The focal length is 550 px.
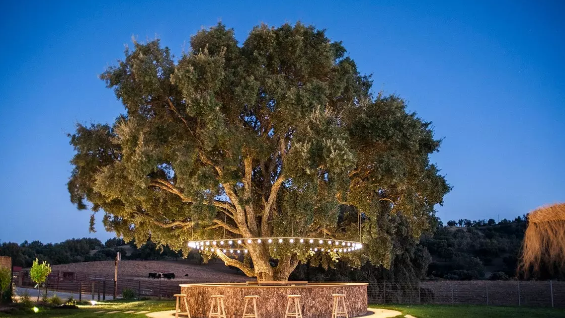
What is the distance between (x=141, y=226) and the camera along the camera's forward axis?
22673 mm

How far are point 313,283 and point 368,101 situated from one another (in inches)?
284

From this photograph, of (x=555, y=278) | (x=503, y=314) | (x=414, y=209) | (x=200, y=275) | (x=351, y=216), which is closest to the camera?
(x=555, y=278)

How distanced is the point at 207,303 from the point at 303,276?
56.9ft

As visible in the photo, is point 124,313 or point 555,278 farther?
point 124,313

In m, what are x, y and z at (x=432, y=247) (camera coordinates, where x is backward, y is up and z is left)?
(-51.83, -8.35, -14.13)

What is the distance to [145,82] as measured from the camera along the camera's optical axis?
62.6ft

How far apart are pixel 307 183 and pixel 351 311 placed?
4343 mm

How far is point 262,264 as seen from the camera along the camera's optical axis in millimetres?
21049

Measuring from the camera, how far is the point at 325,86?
19221 millimetres

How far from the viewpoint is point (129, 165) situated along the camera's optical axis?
1796 cm

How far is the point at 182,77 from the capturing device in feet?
59.6

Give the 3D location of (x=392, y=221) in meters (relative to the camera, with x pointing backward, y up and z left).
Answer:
(-30.47, -3.46, -6.09)

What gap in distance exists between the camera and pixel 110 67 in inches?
800

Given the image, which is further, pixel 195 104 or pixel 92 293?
pixel 92 293

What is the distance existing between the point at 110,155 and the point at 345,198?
925 centimetres

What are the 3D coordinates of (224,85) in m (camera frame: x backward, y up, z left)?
(-19.60, 2.65, 2.07)

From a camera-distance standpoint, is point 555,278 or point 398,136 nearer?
point 555,278

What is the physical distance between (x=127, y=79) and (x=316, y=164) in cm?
763

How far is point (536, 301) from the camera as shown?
24858 mm

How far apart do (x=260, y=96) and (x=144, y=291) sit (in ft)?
70.3

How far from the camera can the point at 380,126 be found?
1905 cm

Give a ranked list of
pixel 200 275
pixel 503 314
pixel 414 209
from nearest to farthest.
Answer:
pixel 503 314, pixel 414 209, pixel 200 275
